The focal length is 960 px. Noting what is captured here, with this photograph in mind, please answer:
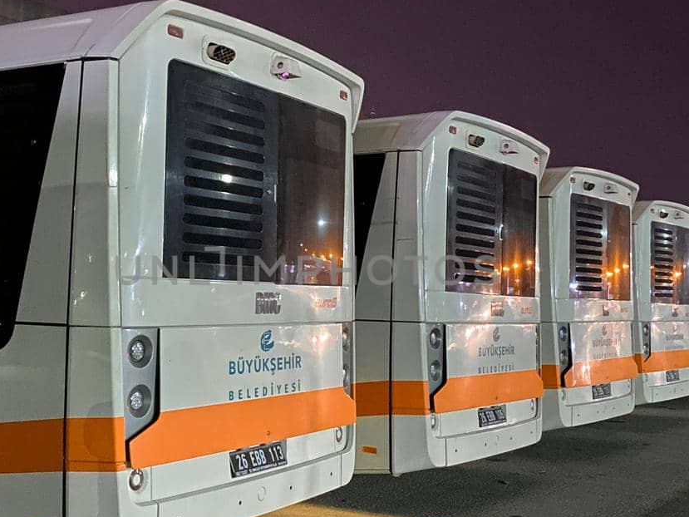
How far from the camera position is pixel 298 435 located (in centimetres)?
591

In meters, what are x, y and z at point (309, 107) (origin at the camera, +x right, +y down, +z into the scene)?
(-0.22, -0.96, 6.13)

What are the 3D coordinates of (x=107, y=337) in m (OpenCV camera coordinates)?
(-1.12, 0.37, 4.50)

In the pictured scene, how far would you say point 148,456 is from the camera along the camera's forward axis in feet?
15.3

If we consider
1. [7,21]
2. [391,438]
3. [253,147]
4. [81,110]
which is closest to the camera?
[81,110]

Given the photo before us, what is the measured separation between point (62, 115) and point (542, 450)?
8718mm

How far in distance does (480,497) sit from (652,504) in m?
1.47

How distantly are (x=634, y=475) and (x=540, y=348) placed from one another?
62.7 inches

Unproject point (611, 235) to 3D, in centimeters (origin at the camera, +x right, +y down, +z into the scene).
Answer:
(322, -28, 1178)

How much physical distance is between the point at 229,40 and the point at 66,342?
1920mm

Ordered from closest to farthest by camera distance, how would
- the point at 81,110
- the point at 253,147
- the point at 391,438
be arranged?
the point at 81,110
the point at 253,147
the point at 391,438

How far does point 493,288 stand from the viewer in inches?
345

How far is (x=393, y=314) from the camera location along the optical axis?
7.76 meters

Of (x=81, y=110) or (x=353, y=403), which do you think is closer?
(x=81, y=110)

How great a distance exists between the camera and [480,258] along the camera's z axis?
858 centimetres

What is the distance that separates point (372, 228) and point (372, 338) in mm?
899

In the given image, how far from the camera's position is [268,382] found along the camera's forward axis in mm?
5613

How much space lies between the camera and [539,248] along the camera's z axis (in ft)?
34.8

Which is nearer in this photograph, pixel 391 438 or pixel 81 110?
pixel 81 110

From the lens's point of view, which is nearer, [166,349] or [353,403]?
[166,349]

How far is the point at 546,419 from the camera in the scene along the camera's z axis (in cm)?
1043

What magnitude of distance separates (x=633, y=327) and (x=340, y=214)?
7.56 metres

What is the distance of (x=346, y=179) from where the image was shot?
21.7 feet
